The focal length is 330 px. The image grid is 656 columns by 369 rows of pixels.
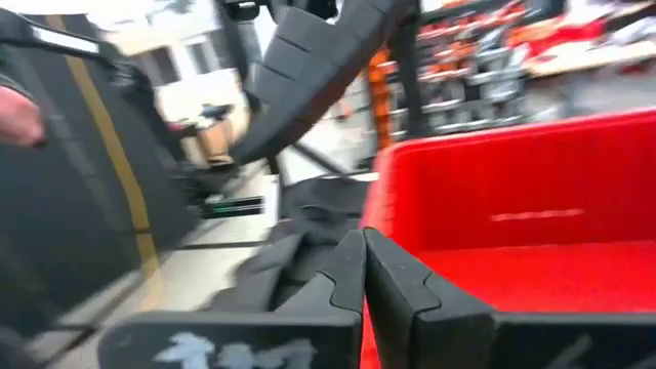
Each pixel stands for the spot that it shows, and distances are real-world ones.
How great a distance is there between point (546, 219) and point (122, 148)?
2.500 meters

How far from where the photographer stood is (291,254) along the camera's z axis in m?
0.564

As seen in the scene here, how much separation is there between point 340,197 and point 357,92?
214.1 centimetres

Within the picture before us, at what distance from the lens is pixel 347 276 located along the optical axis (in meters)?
0.071

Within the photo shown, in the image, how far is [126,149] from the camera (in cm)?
227.5

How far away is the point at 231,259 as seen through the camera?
7.276 feet

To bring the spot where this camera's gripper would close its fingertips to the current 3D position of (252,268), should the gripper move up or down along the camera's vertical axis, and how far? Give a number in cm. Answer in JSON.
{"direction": "down", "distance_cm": 12.8}

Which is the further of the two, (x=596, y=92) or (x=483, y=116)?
(x=596, y=92)

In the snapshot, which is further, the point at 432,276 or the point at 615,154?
the point at 615,154

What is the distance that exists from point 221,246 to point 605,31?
298.2 centimetres

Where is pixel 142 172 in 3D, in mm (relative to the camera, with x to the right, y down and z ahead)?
(-1340, -99, 2370)

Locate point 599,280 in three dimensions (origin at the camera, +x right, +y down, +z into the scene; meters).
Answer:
(0.361, 0.126, 0.439)

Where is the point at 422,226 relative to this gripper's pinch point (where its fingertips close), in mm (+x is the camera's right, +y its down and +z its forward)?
(147, 48, 449)

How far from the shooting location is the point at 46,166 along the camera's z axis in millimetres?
1923

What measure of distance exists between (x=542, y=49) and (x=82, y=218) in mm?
3174

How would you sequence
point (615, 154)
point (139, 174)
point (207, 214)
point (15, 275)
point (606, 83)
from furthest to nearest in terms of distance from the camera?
1. point (606, 83)
2. point (139, 174)
3. point (15, 275)
4. point (207, 214)
5. point (615, 154)

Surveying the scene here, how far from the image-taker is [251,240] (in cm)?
239.8

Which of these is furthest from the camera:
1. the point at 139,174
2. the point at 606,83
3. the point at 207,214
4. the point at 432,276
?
the point at 606,83

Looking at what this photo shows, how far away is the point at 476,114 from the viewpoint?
2.155 metres

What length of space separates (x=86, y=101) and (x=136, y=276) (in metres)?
1.197

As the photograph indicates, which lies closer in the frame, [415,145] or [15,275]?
[415,145]

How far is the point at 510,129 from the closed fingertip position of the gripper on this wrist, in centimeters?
44.6

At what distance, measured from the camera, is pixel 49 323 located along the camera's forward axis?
1938mm

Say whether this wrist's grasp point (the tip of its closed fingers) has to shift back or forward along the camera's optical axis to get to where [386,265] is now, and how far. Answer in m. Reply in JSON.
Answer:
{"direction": "back", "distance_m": 0.032}

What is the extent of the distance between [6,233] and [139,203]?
2.313 ft

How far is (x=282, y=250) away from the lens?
58.2 centimetres

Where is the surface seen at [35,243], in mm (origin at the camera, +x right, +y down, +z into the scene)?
(-1691, 327, 1886)
